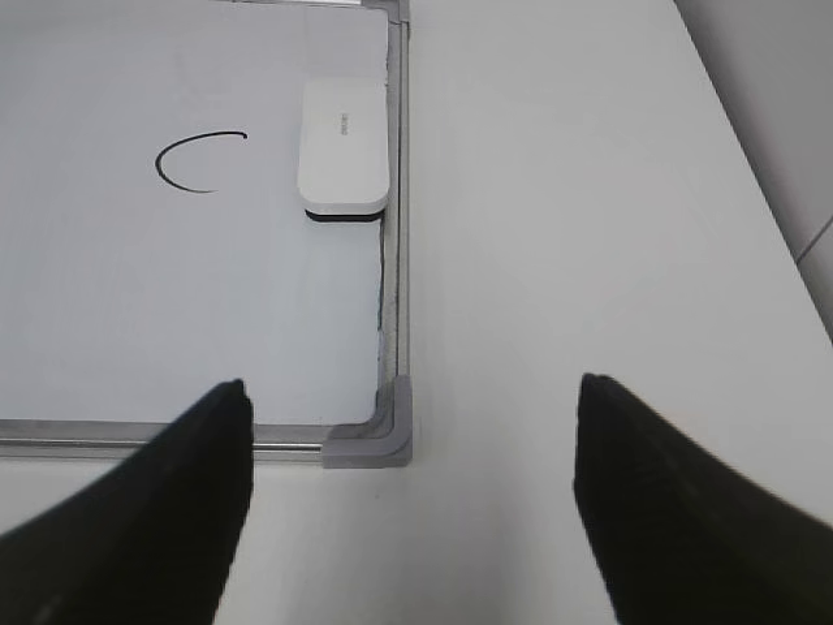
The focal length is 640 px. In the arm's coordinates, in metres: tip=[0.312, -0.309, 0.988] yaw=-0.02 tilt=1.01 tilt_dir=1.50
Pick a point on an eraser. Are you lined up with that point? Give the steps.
Eraser: at (344, 145)
Where the gripper would land if it went straight down: (370, 596)
Offset right in the picture ≈ -0.027 m
Offset up in the picture ≈ 0.290 m
Picture right, in the arm's axes = (cos(yaw), sin(yaw)) = (cos(-0.02), sin(-0.02)) = (1.000, -0.020)
Picture up, in the arm's axes = (-sin(yaw), cos(yaw)) = (0.020, 1.000)
Move = offset right * picture right + offset up * picture up = -0.027 * (1.000, -0.020) + 0.290 * (0.020, 1.000) = (-0.021, 0.291) m
Target = tip + move = (0.312, -0.309) + (-0.021, 0.291) = (0.291, -0.018) m
Distance to move = sqrt((-0.021)^2 + 0.291^2) = 0.292 m
Lined up (within 0.02 m)? 0.292 >= 0.02, so no
